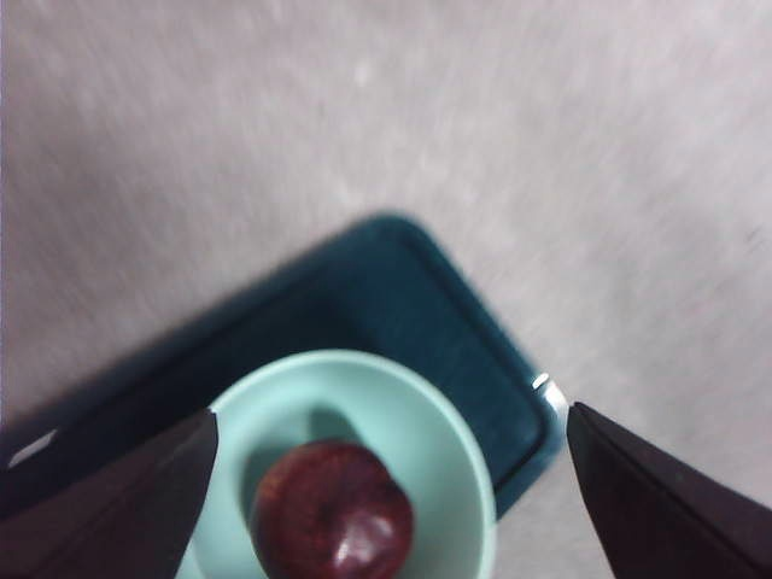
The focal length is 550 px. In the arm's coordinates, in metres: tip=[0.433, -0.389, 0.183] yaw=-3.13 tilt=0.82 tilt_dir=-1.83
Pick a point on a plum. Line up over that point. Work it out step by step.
Plum: at (332, 510)
Spot straight below the gripper: (329, 469)
Gap right in the picture ≈ 0.001 m
Gap up in the picture ≈ -0.014 m
Picture right, in the arm's axes = (cos(yaw), sin(yaw)) = (cos(-3.13), sin(-3.13)) = (-1.000, -0.012)
Picture up, in the arm's axes = (-sin(yaw), cos(yaw)) = (0.012, -1.000)
Move = gap right · picture right + gap up · picture up = 0.001 · (-1.000, -0.012) + (-0.014) · (0.012, -1.000) = (-0.001, 0.014) m
Goal = tip + move = (0.433, -0.389) + (-0.001, 0.014) = (0.432, -0.375) m
Distance to move = √((-0.001)² + 0.014²) = 0.014 m
Lined up before the move (within 0.02 m)? 0.014 < 0.02, so yes
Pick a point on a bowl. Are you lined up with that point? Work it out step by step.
Bowl: at (458, 448)
Spot straight below the gripper: (329, 469)
Gap right in the picture ≈ 0.055 m
Gap up in the picture ≈ 0.010 m
Picture right, in the arm's axes = (cos(yaw), sin(yaw)) = (cos(-3.13), sin(-3.13)) = (-1.000, -0.012)
Picture up, in the arm's axes = (-sin(yaw), cos(yaw)) = (0.012, -1.000)
Move = gap right · picture right + gap up · picture up = 0.055 · (-1.000, -0.012) + 0.010 · (0.012, -1.000) = (-0.055, -0.011) m
Goal = tip + move = (0.433, -0.389) + (-0.055, -0.011) = (0.378, -0.400) m
Distance to move = √((-0.055)² + (-0.011)²) = 0.056 m
Lined up (within 0.02 m)? 0.056 ≥ 0.02, so no
